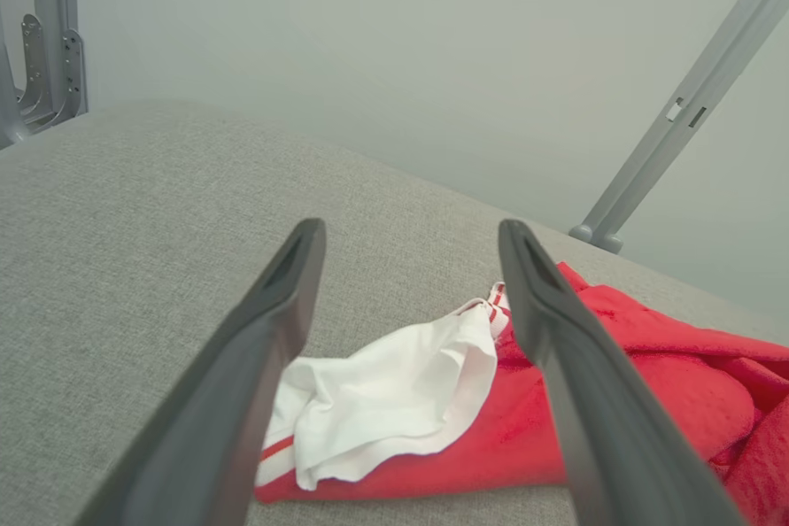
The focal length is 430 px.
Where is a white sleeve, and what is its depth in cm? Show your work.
Location: (398, 387)
Edges: (365, 346), (405, 453)
Apparent size = sqrt((405 - 365)^2 + (453 - 346)^2) = 114 px
True size ≈ 5.2 cm
Depth = focal length * true size / apparent size = 430 * 5.2 / 114 = 19.6 cm
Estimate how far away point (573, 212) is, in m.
0.776
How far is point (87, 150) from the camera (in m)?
0.327
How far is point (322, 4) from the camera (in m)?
0.655
